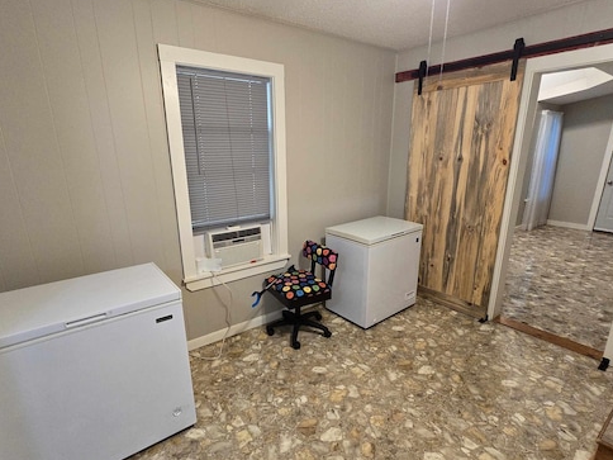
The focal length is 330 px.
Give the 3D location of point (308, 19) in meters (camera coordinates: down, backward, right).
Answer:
(-1.44, -2.35, 0.01)

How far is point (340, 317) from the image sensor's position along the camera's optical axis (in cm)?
289

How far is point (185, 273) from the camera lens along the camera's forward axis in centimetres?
227

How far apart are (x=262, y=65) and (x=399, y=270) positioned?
1922 mm

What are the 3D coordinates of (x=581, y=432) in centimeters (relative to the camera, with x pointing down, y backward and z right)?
(107, -167, 145)

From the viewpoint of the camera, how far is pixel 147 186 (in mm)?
2042

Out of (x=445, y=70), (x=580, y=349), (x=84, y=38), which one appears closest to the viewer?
(x=84, y=38)

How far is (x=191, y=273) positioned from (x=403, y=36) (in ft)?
8.17

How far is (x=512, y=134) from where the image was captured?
8.23 feet

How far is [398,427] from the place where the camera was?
1.71 meters

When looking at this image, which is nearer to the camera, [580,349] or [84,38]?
[84,38]

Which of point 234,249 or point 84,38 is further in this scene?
point 234,249

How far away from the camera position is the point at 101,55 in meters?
1.81

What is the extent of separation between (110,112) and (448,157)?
2.56 m

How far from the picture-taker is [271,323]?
2.72 m

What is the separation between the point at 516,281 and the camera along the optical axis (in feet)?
12.1

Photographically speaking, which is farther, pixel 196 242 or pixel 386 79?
pixel 386 79

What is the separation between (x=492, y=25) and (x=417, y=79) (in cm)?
65

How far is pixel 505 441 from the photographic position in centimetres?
162

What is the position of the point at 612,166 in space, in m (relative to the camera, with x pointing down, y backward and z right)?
(-1.02, -5.54, 5.05)

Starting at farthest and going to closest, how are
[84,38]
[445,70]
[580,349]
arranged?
[445,70] > [580,349] > [84,38]

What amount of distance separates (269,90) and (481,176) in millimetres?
1821

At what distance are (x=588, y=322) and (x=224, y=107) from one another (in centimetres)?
343
